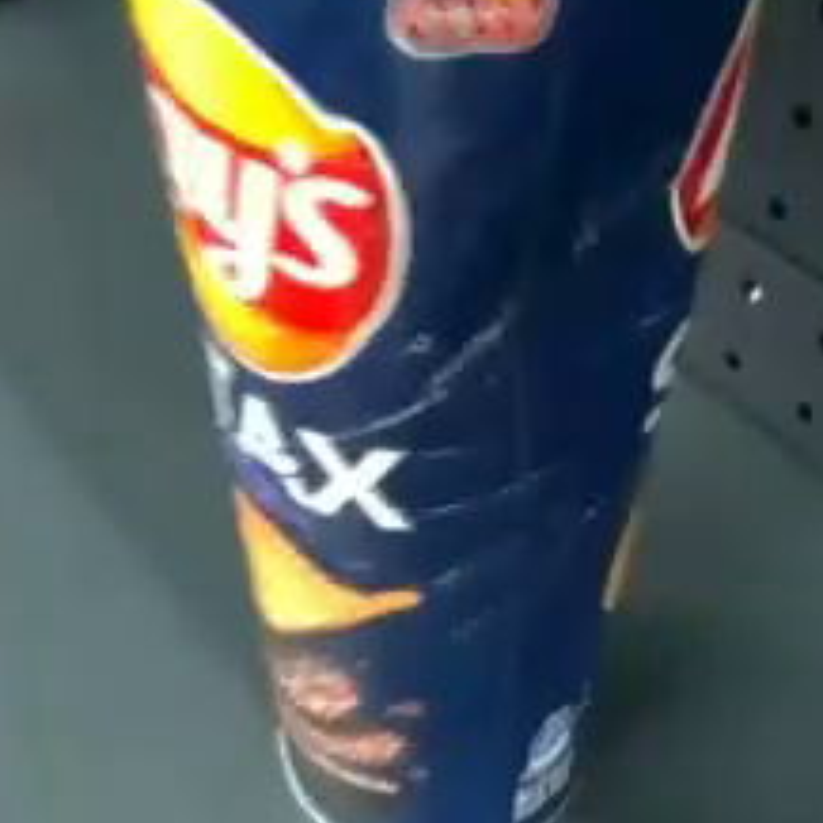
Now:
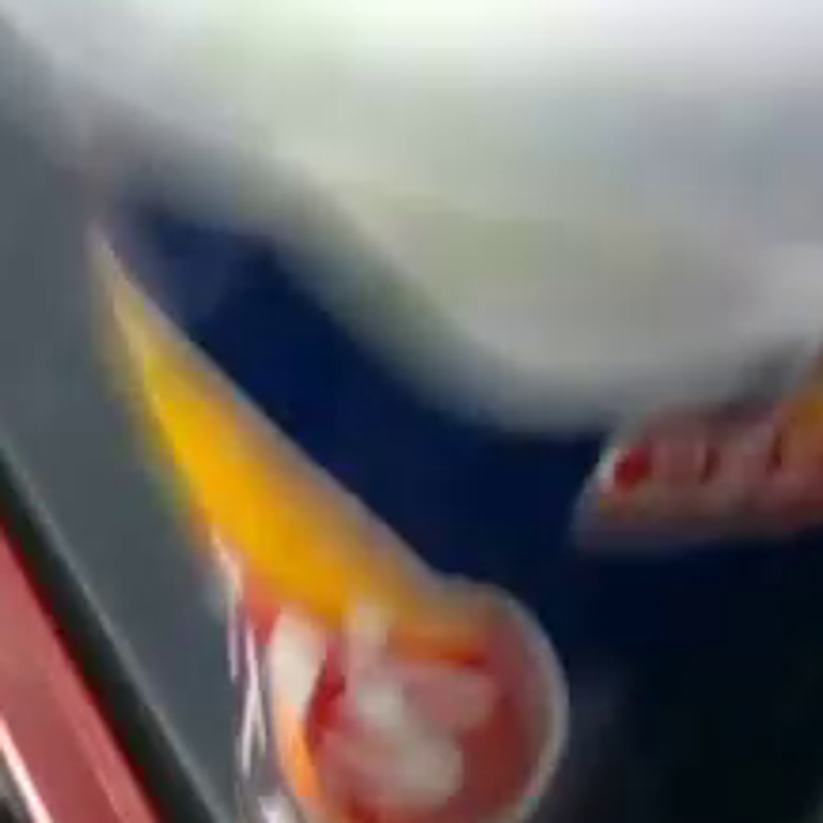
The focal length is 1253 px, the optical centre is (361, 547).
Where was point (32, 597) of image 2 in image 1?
out of view
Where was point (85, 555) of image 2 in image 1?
out of view
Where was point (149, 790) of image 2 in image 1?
out of view
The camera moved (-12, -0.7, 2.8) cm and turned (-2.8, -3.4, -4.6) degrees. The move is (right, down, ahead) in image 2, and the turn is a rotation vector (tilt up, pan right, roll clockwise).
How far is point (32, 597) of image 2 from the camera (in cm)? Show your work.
In image 1: out of view, so can't triangulate
Depth by eye: about 27.1 cm
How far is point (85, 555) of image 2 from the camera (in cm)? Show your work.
In image 1: out of view, so can't triangulate
Depth by eye: about 27.5 cm
